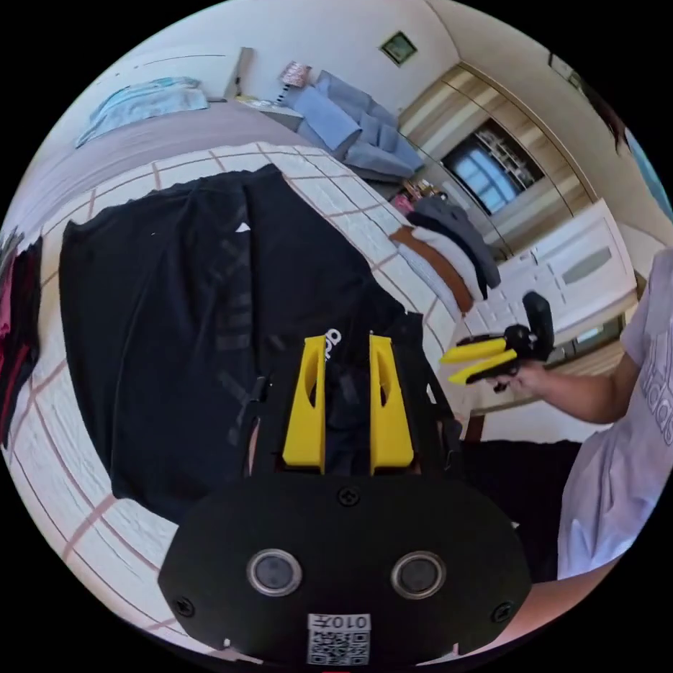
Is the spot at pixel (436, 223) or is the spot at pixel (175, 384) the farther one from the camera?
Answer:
the spot at pixel (436, 223)
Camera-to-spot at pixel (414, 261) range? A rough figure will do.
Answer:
25 inches
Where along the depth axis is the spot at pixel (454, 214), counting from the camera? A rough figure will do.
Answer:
22 inches
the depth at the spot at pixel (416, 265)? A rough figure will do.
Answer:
25 inches
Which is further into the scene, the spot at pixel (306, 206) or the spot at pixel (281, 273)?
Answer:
the spot at pixel (306, 206)
